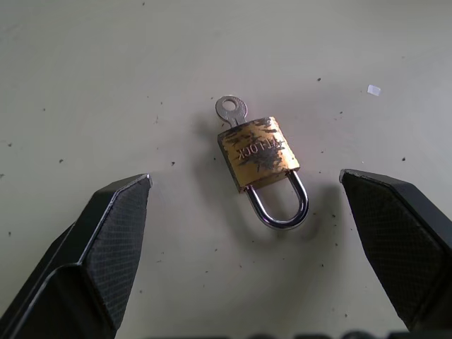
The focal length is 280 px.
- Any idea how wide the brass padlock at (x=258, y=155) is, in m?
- My estimate is 0.023 m.
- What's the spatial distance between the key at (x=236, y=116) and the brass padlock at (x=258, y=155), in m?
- About 0.023 m.
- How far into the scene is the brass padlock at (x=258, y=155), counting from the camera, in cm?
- I'd estimate 9.8 cm.
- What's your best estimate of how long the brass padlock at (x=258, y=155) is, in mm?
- Around 59 mm, longest side.
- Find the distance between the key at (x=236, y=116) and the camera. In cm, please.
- The key at (x=236, y=116) sits about 11.2 cm away.
